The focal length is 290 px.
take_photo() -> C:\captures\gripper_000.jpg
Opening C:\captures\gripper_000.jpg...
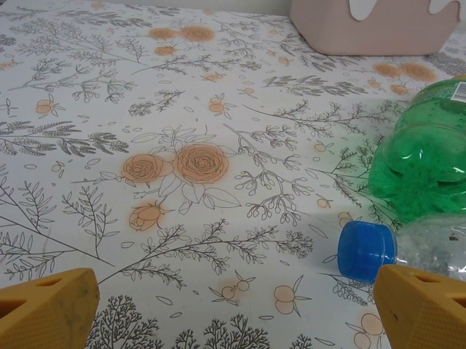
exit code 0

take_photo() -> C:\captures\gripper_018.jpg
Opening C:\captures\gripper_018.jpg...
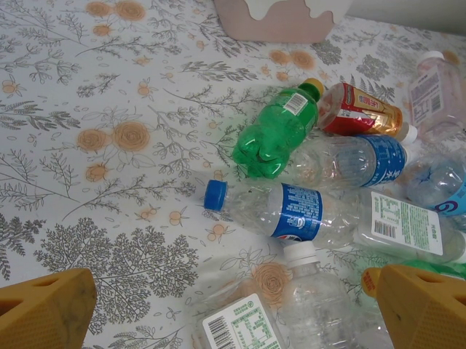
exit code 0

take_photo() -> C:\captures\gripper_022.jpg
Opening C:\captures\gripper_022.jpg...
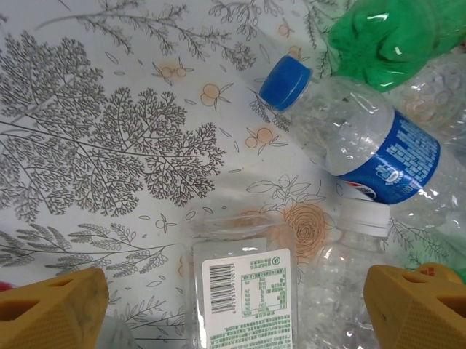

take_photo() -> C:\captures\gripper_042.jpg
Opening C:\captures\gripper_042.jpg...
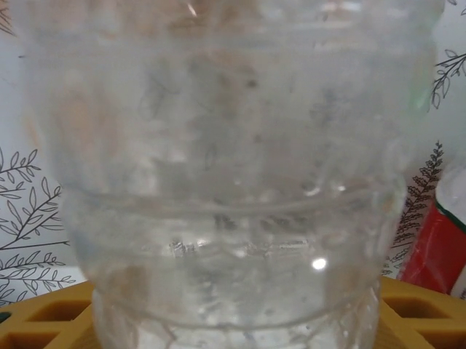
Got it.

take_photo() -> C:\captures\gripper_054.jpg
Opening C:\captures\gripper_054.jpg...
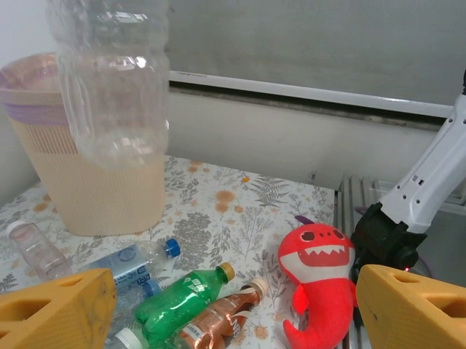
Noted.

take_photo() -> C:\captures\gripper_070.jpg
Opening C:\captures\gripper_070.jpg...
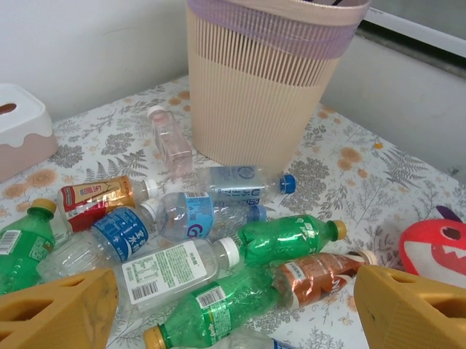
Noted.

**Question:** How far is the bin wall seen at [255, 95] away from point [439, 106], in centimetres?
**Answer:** roughly 55.2 cm

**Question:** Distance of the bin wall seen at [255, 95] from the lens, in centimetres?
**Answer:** roughly 40.3 cm

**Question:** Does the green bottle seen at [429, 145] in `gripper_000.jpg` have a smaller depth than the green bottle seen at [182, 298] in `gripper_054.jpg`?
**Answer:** yes

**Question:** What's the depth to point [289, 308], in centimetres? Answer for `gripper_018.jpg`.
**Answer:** roughly 29.1 cm

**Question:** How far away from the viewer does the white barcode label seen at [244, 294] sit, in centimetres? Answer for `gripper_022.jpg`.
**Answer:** roughly 16.1 cm

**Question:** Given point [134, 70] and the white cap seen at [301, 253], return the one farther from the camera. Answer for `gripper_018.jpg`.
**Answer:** point [134, 70]

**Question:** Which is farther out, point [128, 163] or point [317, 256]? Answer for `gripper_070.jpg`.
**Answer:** point [128, 163]

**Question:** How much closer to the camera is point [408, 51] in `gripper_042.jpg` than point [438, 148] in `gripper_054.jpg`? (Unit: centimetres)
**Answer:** 28.6 cm

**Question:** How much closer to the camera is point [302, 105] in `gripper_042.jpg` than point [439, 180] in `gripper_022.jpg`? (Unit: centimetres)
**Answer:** 8.7 cm

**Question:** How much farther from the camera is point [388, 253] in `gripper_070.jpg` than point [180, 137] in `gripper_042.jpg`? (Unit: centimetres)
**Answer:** 36.8 cm

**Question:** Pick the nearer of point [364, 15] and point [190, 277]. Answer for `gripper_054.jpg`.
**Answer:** point [190, 277]

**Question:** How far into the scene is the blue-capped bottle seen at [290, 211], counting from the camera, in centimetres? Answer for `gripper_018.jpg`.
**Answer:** roughly 27.5 cm

